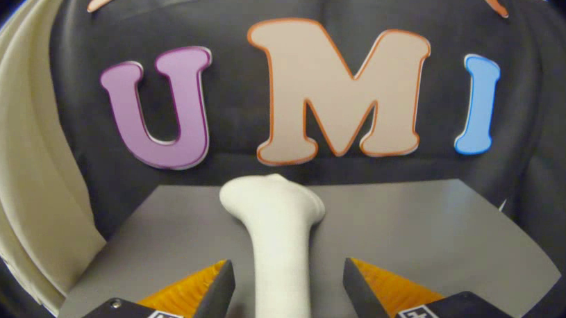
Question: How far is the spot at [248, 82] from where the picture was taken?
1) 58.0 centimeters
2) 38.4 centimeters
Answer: 2

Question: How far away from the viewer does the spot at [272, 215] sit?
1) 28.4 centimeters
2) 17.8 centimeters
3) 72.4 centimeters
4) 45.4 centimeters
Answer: 2

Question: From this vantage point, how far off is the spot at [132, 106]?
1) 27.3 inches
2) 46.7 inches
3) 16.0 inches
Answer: 3

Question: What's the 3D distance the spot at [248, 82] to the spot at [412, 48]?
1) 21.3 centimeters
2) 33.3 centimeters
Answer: 2

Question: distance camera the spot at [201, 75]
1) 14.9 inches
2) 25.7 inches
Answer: 1

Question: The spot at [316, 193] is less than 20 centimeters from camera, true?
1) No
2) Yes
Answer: 1

